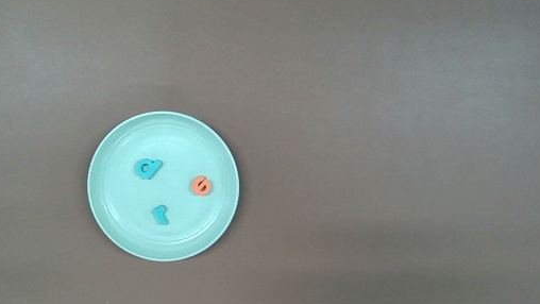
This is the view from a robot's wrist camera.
The estimated width of the blue plate at (148, 206) is 19.8 cm.
The blue plate at (148, 206) appears at a camera distance of 56.2 cm.
